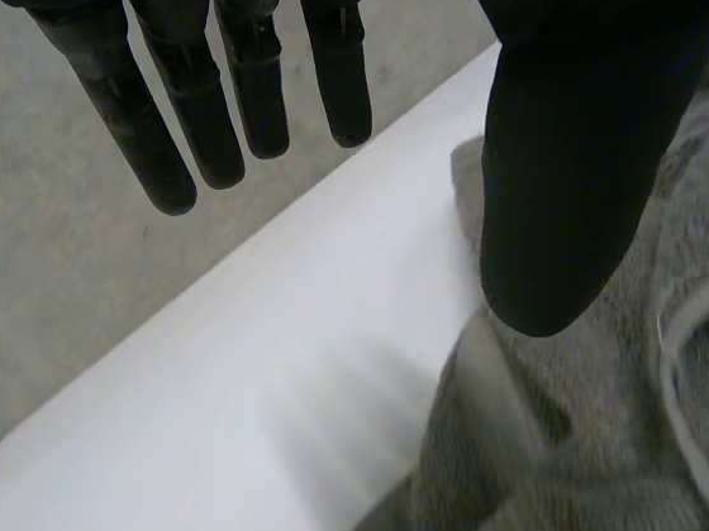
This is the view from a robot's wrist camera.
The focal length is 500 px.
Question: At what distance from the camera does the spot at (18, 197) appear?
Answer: 22.8 in.

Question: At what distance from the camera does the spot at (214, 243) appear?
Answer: 27.3 in.

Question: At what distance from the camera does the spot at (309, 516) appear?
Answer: 10.1 in.

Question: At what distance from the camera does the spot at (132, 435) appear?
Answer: 17.2 in.

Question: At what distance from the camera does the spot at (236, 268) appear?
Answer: 25.0 in.

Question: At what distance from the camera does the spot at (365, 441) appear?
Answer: 11.0 in.

